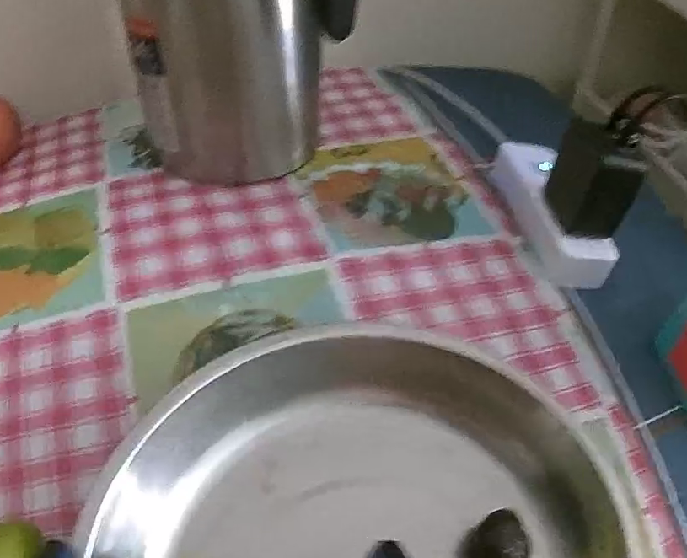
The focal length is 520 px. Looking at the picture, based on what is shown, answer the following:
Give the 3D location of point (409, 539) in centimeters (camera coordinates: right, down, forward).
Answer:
(3.2, 10.8, 20.1)

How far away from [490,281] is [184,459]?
0.672 feet

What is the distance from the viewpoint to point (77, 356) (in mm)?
240

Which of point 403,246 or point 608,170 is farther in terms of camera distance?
point 403,246

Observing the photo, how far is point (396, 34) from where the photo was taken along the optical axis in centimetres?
48.0

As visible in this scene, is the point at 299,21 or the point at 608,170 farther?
the point at 299,21

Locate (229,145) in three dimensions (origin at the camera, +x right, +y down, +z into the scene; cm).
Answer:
(-6.9, -8.9, 32.4)

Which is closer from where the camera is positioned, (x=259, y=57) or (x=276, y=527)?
(x=276, y=527)

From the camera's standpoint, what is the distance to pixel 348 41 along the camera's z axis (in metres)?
0.467

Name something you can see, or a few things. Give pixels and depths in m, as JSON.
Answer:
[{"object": "white power strip", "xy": [580, 260], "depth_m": 0.303}, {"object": "whole steel plate", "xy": [432, 426], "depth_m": 0.234}, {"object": "small dark fruit", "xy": [495, 536], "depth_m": 0.189}]

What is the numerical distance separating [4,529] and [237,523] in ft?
0.324

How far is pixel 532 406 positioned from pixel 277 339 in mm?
119

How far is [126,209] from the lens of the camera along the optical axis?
316 mm

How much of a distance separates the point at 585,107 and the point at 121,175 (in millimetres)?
502

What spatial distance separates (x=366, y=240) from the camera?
1.033ft

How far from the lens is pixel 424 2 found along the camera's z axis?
1.521 feet

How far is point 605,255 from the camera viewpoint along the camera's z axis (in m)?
0.307

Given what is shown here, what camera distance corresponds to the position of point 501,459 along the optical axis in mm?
225
